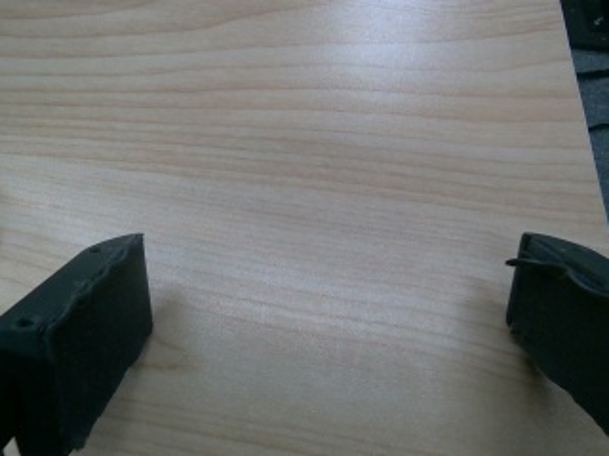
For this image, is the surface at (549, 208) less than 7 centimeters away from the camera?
no
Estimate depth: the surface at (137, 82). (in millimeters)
The range from the camera to the surface at (137, 82) is 137 millimeters.
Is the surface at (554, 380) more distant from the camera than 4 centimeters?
yes
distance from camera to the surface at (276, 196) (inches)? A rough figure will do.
The distance between the lens and the surface at (276, 196) is 5 inches.
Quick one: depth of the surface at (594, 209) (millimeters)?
From where the picture was taken, the surface at (594, 209) is about 116 millimeters away.
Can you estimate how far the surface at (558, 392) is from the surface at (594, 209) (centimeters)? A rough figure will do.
The distance from the surface at (594, 209) to the surface at (558, 392) is 5 centimeters.
